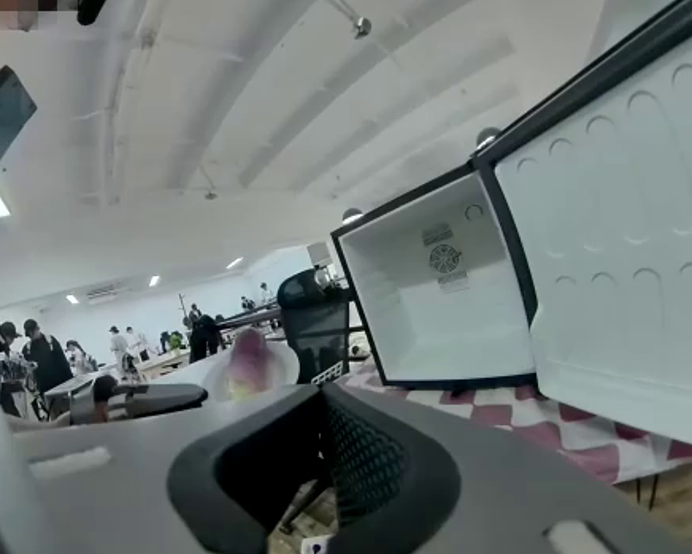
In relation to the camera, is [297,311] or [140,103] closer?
[297,311]

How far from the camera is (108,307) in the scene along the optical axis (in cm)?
379.5

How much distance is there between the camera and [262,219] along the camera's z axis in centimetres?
477.4

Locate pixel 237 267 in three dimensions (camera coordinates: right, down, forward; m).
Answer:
(-2.384, -0.207, 4.950)

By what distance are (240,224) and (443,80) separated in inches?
177.55

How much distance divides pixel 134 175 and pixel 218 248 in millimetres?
1981

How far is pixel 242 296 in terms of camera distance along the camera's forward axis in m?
4.758

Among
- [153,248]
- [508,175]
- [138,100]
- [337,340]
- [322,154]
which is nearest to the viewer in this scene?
[508,175]

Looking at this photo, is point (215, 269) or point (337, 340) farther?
point (215, 269)

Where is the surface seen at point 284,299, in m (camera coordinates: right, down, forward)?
(-0.356, 0.131, 1.371)

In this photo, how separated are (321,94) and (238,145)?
1538 mm

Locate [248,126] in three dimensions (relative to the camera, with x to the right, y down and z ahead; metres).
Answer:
(-1.436, -2.281, 3.073)

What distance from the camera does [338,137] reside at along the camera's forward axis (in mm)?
4121

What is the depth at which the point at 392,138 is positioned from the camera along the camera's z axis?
14.493 ft

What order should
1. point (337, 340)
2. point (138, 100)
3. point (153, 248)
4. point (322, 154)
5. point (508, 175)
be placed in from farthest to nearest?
point (322, 154)
point (153, 248)
point (138, 100)
point (337, 340)
point (508, 175)

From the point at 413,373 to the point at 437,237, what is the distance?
40.2cm

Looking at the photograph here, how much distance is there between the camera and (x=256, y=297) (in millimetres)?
4802

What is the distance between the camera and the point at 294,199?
5.315m

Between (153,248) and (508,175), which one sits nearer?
(508,175)

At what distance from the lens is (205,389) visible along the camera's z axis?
0.230m

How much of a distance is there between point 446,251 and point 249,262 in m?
4.987

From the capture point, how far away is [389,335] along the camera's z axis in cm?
72.5

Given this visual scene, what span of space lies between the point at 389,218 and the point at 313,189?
17.383 ft
